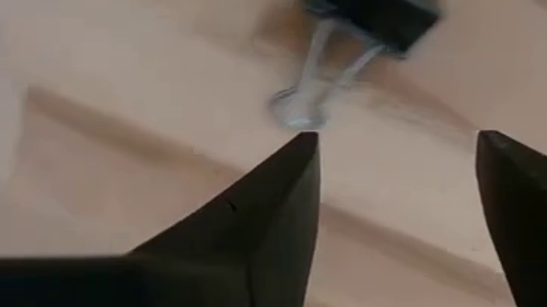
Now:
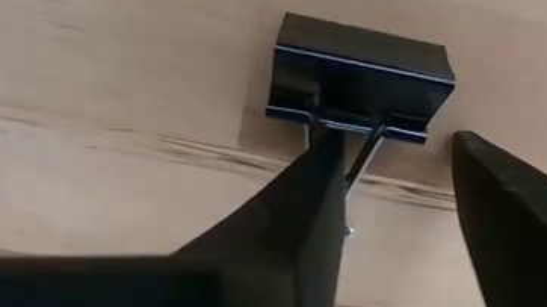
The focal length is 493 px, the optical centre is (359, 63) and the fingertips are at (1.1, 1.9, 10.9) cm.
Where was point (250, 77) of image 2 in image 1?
out of view
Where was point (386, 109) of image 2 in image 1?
[383, 30]
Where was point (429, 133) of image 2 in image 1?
[408, 56]
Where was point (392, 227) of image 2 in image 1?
[362, 130]
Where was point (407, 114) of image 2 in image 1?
[396, 36]
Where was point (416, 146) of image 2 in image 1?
[397, 62]
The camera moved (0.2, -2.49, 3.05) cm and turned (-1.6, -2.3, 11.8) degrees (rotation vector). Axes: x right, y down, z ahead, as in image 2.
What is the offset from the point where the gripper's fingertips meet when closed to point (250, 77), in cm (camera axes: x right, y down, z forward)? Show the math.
In image 1: out of view, so can't triangulate
Depth by eye ~ 10.3 cm
Right of the camera = (x - centre x) * depth / focal length = (250 - 359) * 10.3 / 493 = -2.3 cm
Down from the camera = (y - centre y) * depth / focal length = (77 - 63) * 10.3 / 493 = 0.3 cm
From the fingertips = (right, down, depth) - fingertips = (-2.3, 0.3, 10.3) - (1.1, 1.9, 10.9) = (-3.4, -1.6, -0.6) cm
Would the fingertips close on that exact spot? maybe
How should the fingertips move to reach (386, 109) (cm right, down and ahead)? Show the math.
In image 1: (383, 30)
Lens distortion: small
Without the rotation = (383, 30) rotated by (1.6, 2.3, -11.8) degrees = (394, 10)
Shift in y = 10 - 109 = -99 px
Pixels from centre = 10 - 63 = -53 px
Depth = (focal length * move down - pixels from centre * move ahead) / shift = (493 * (-2.49) - (-53) * 3.05) / (-99) = (-1227.57 - (-161.65)) / (-99) = -1065.92 / (-99) = 10.8 cm
Right of the camera = (x - centre x) * depth / focal length = (386 - 359) * 10.8 / 493 = 0.6 cm
Down from the camera = (y - centre y) * depth / focal length = (109 - 63) * 10.8 / 493 = 1.0 cm
From the fingertips = (right, down, depth) - fingertips = (0.6, 1.0, 10.8) - (1.1, 1.9, 10.9) = (-0.5, -0.9, -0.1) cm
Would the fingertips close on that exact spot? yes
